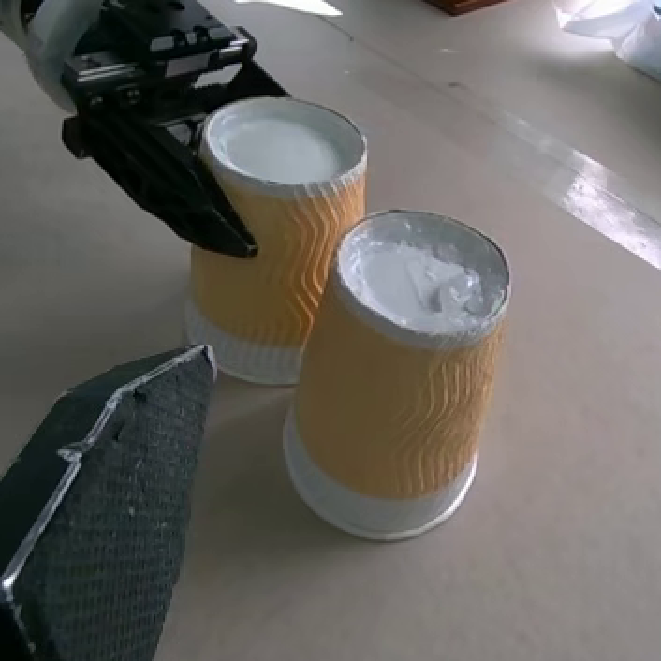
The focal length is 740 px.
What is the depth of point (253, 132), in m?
0.270
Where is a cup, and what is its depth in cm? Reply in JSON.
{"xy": [283, 158], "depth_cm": 26.5}
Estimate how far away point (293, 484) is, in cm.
26.9
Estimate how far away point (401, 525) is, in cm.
25.8
